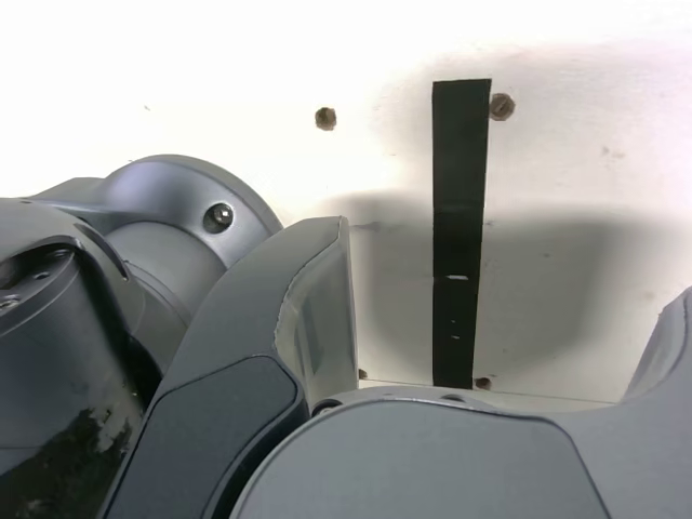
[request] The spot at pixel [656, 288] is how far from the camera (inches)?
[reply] 6.7
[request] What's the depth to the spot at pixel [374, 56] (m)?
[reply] 0.149
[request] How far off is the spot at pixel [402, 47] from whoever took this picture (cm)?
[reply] 14.6
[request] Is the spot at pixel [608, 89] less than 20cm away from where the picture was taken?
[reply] Yep
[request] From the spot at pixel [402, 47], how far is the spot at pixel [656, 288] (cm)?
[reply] 13.9
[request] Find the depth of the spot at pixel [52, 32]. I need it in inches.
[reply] 6.7
